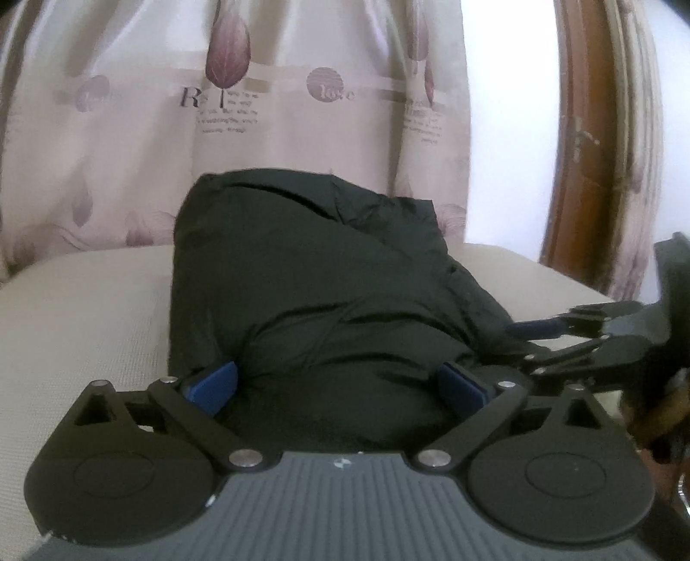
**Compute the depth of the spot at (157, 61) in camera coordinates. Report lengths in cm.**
Estimated at 42.9 centimeters.

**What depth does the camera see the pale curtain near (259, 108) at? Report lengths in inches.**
It's 20.7 inches away.

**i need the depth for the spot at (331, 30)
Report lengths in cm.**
About 50.6 centimeters from the camera.

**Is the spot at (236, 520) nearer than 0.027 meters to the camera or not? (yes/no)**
no

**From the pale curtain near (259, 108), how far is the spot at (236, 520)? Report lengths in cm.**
Roughly 63.4 centimeters.

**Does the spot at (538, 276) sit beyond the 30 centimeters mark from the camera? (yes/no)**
yes

